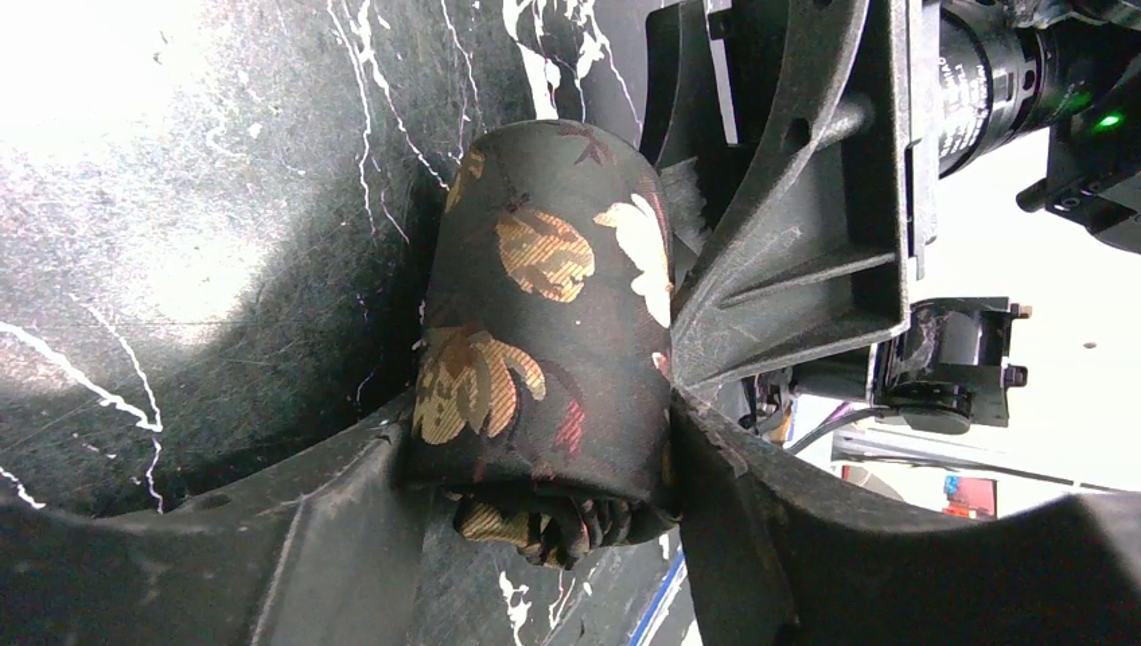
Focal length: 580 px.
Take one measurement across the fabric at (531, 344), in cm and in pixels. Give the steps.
Real size ≈ 5.0 cm
Endpoints: (425, 346), (669, 343)
Size in the image = √((669 - 425)² + (346 - 343)²) = 244 px
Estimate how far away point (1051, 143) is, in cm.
21.6
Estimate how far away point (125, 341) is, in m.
0.094
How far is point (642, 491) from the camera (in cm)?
10.4
